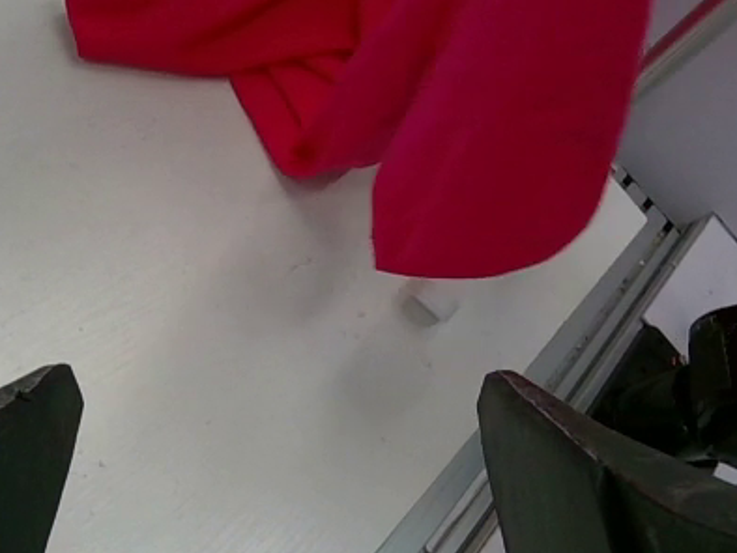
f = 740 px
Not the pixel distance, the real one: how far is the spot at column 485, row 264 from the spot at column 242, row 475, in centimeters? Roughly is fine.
It comes to 17 centimeters.
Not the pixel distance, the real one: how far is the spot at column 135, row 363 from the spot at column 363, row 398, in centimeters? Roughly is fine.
It comes to 14 centimeters.
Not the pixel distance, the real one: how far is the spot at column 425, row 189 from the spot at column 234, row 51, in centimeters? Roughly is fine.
It comes to 23 centimeters.
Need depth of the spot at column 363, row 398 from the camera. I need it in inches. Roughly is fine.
The camera is 18 inches from the spot at column 363, row 398.
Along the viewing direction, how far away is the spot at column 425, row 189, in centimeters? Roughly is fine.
The depth is 34 centimeters.
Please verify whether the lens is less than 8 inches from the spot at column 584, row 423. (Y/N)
Y
